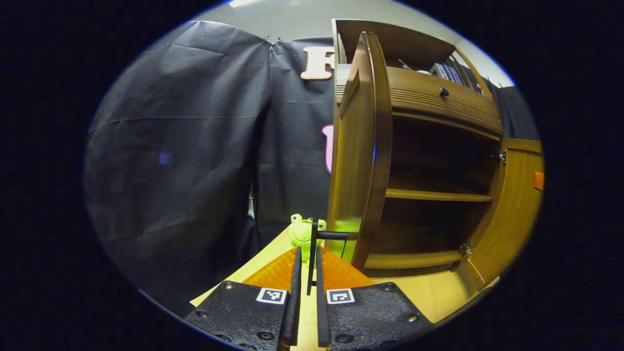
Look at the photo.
Which is further into the scene, the spot at pixel (221, 268) or the spot at pixel (431, 112)?
(a) the spot at pixel (221, 268)
(b) the spot at pixel (431, 112)
(a)
If I'm looking through this camera, how far away is the spot at pixel (185, 214)?
(a) 18.4 centimetres
(b) 38.6 centimetres
(c) 26.7 centimetres
(b)
how far away is the spot at pixel (224, 131) from the camera in this shot
(a) 103.2 centimetres
(b) 48.1 centimetres
(b)
What's the distance from my viewpoint to the spot at pixel (267, 127)?
(a) 142.9 centimetres
(b) 601.1 centimetres
(c) 293.1 centimetres
(d) 69.6 centimetres
(d)
